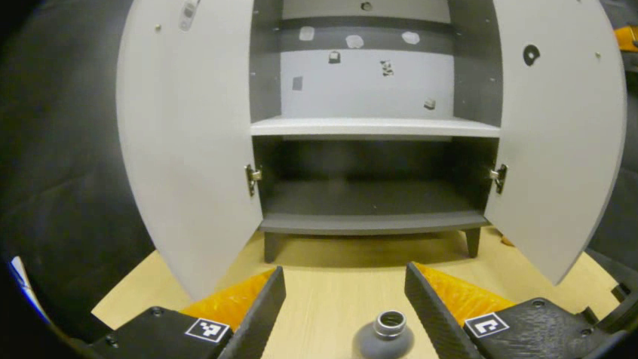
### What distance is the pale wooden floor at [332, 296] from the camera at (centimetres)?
~39.4 cm

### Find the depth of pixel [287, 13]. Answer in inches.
~19.9 in

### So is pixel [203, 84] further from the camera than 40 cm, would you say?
no

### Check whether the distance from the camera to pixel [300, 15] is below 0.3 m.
no

